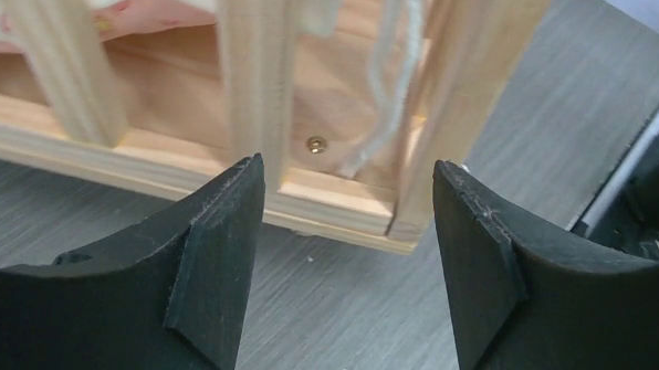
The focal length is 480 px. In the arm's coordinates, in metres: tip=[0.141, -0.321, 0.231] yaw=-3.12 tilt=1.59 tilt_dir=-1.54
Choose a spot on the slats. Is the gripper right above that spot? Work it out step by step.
Slats: pixel (253, 37)
Going straight down, the gripper lands at: (298, 358)
Offset right in the picture ≈ -0.035 m
Offset up in the picture ≈ 0.045 m
Picture right, in the arm's axes = (cos(yaw), sin(yaw)) = (cos(-3.12), sin(-3.12)) = (-1.000, -0.022)
Picture up, in the arm's axes = (-sin(yaw), cos(yaw)) = (0.022, -1.000)
Move = offset right · picture right + offset up · picture up = -0.035 · (-1.000, -0.022) + 0.045 · (0.022, -1.000) = (0.036, -0.044) m
Target = tip + move = (0.141, -0.321) + (0.036, -0.044) = (0.177, -0.365) m
Distance to move = √(0.036² + (-0.044)²) = 0.057 m
Lined up (within 0.02 m)? 0.057 ≥ 0.02, so no
